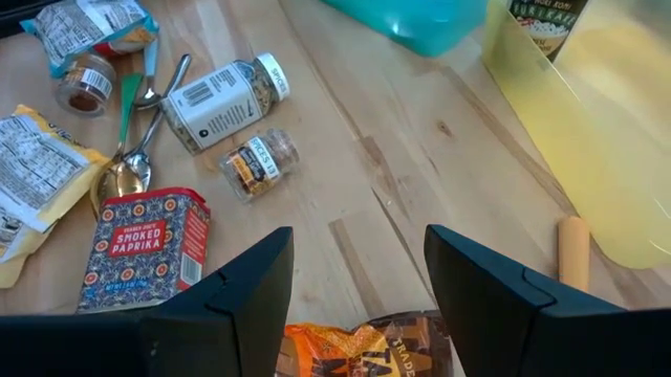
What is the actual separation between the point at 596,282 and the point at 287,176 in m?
0.23

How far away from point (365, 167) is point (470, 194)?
8.6 centimetres

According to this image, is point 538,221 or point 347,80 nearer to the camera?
point 538,221

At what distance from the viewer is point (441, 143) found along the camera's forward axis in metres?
0.29

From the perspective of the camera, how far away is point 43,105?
1.182ft

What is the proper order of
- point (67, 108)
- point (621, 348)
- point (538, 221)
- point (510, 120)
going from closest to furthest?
point (621, 348) → point (538, 221) → point (510, 120) → point (67, 108)

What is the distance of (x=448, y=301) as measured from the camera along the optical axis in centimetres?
9.9

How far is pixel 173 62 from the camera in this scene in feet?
1.24

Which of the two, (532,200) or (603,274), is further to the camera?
(532,200)

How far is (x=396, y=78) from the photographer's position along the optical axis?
0.34 m

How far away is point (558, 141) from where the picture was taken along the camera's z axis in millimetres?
261

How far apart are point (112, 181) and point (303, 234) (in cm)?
16.9

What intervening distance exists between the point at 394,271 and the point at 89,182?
0.25m

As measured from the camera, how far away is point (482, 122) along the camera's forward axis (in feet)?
0.99

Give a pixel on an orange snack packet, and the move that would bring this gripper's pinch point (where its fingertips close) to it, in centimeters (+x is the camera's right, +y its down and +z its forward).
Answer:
(362, 351), offset (0.7, 8.1, 9.6)

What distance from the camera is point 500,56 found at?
0.31 meters

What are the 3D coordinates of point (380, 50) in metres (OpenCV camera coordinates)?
(0.049, -0.145, 0.362)

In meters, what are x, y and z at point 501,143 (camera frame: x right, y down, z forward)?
(0.143, -0.037, 0.289)
